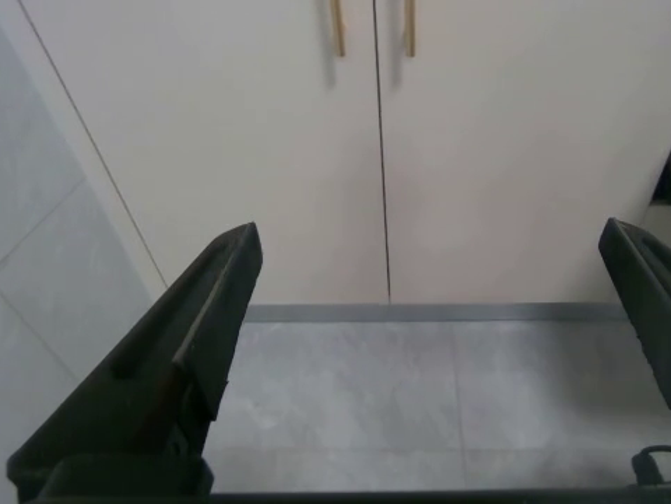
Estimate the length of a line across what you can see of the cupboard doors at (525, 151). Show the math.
Physical size ≈ 41.4 cm
Endpoints: (383, 151), (668, 151)
Size in pixels = 668 − 383 = 285 px
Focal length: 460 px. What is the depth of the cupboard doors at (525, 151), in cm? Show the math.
Distance from the camera = focal length × physical size / size in pixels = 460 × 41.4 / 285 = 66.8 cm
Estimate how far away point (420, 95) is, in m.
0.602
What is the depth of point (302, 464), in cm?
77.8
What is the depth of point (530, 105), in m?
0.612
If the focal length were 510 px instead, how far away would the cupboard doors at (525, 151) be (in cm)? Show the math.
Distance from the camera = focal length × physical size / size in pixels = 510 × 41.4 / 285 = 74.1 cm
